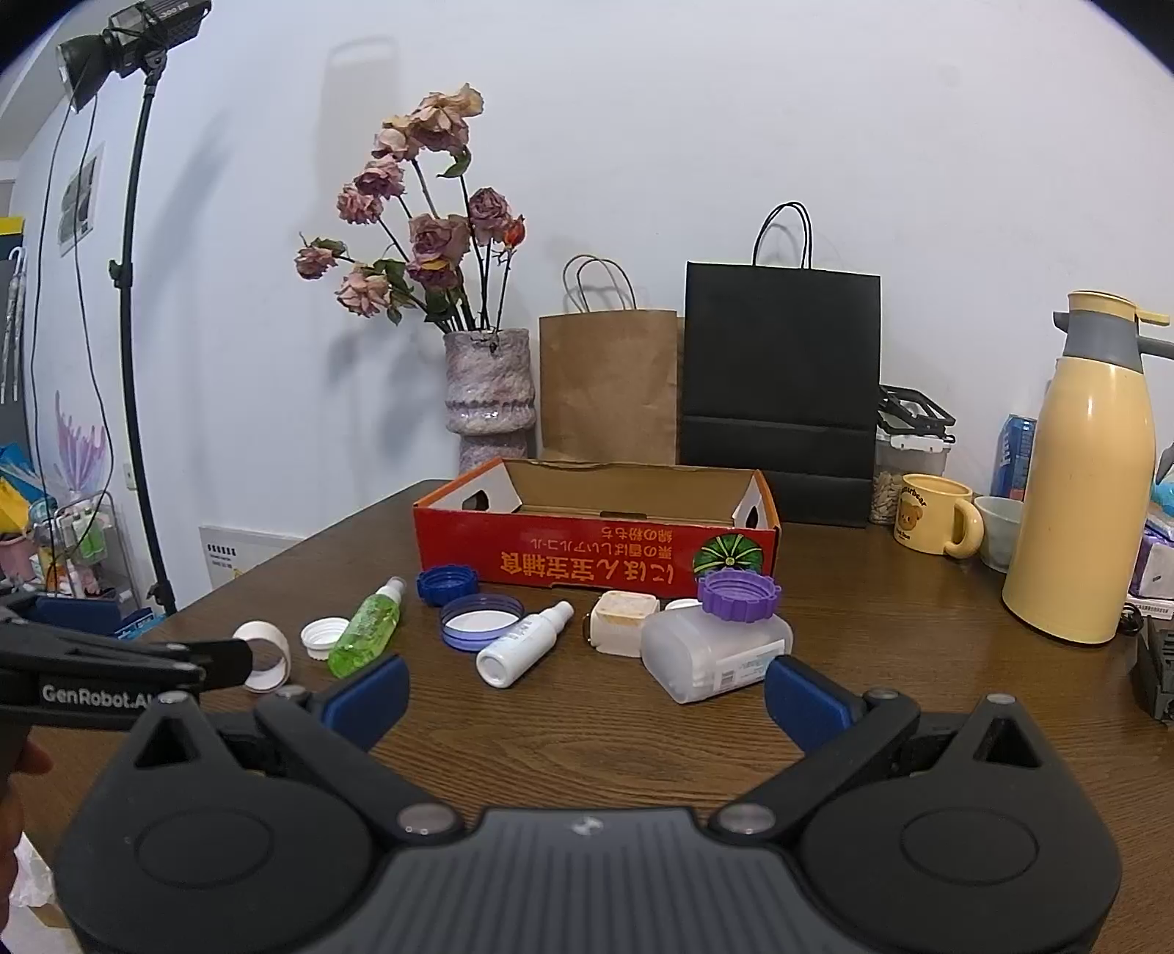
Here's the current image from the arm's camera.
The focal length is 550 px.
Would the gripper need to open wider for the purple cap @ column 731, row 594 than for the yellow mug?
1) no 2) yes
1

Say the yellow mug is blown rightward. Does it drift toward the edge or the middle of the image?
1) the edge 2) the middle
1

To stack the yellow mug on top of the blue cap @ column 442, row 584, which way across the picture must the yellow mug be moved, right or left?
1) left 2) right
1

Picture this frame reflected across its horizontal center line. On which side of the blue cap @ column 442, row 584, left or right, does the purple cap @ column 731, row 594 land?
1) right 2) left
1

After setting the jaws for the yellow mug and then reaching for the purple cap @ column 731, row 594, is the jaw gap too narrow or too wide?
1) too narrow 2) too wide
2

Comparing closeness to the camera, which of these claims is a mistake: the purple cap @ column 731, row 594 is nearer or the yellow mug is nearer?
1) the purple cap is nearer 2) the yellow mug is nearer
2

